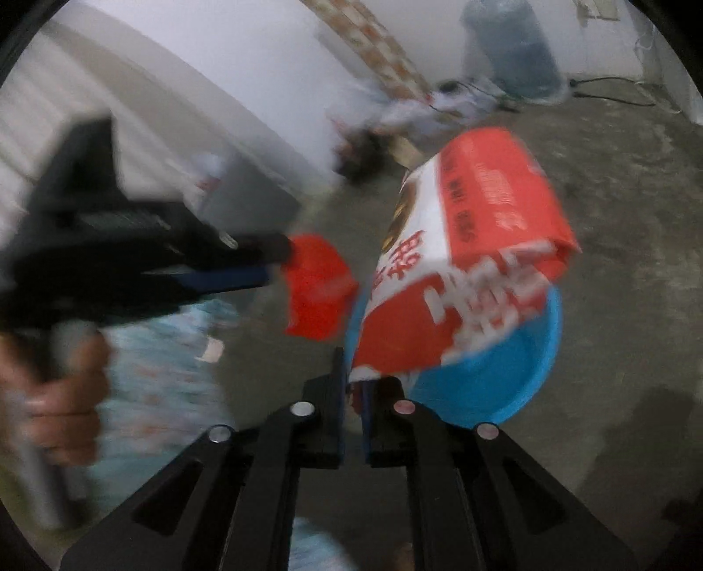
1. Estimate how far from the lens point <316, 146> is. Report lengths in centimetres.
103.5
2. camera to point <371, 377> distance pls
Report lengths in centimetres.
8.8
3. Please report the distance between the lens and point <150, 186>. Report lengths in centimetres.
97.2
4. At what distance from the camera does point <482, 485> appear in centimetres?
4.9
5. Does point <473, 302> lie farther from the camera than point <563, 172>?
no
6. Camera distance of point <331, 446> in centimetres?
6.6
